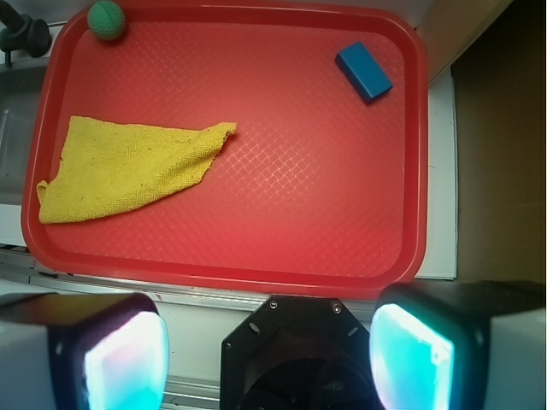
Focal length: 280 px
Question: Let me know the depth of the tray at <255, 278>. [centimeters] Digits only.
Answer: 31.4

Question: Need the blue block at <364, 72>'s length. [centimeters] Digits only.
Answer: 7.3

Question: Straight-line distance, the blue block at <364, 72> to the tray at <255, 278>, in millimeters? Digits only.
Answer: 276

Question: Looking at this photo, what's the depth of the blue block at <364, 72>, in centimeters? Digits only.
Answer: 33.2

